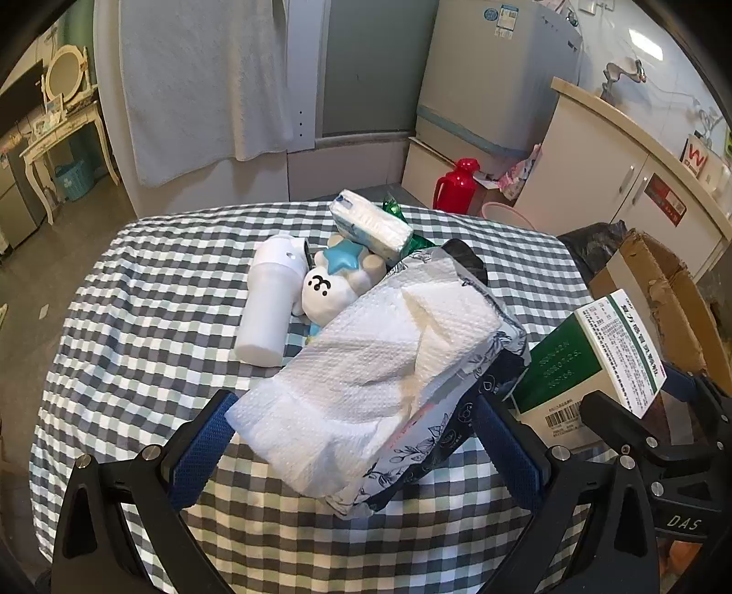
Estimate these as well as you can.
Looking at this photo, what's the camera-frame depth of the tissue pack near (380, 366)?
9.3 cm
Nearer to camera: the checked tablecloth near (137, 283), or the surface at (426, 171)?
the checked tablecloth near (137, 283)
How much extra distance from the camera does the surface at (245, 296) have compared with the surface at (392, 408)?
12.0 cm
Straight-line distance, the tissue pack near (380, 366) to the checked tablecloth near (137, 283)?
24.6 cm
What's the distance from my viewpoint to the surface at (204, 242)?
24.4 cm
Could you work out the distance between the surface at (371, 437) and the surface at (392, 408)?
1.3 cm
